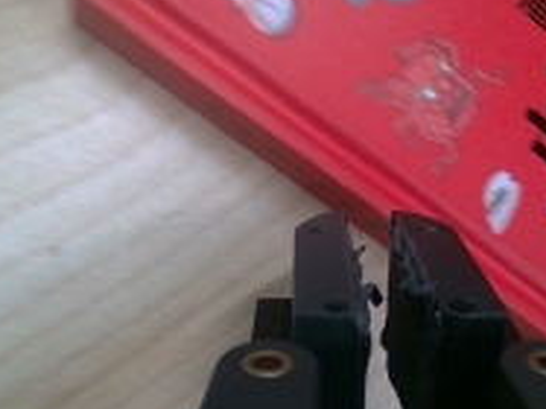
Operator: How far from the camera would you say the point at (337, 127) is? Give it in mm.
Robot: Close to 116mm.
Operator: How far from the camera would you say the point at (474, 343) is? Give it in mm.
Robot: Close to 71mm.
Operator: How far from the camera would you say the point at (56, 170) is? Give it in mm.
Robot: Close to 108mm.
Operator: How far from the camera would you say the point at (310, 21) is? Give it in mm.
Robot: Close to 120mm.
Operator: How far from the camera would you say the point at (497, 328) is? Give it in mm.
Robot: Close to 70mm.
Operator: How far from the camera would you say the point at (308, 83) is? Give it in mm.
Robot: Close to 116mm.
